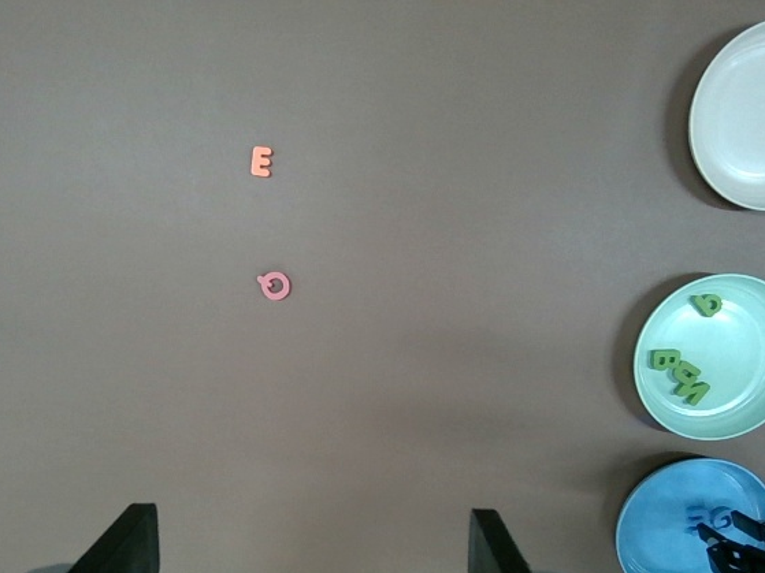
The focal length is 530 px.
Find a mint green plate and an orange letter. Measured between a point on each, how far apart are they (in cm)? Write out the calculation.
Mint green plate: pixel (734, 345), depth ≈ 62.5 cm
Orange letter: pixel (263, 153), depth ≈ 59.2 cm
Offset across the image ≈ 59.4 cm
Depth offset = 62.5 - 59.2 = 3.3 cm
Straight-line distance = √(offset across the image² + depth offset²) = √(59.4² + 3.3²) = 59.5 cm
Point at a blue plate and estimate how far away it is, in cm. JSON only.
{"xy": [661, 550], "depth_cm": 67.3}
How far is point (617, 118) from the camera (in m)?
0.588
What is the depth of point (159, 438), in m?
0.654
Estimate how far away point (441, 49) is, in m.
0.576
